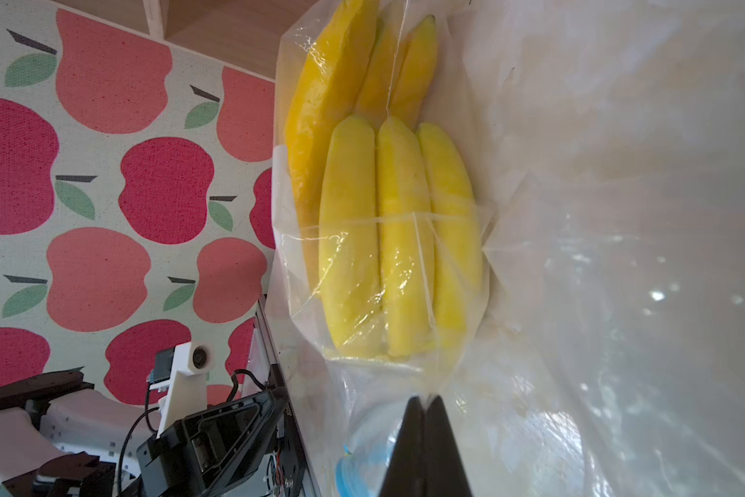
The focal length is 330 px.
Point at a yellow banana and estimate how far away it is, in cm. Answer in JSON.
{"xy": [404, 207], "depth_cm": 18.2}
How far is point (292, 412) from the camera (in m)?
0.473
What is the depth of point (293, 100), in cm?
21.5
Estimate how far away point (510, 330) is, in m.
0.186
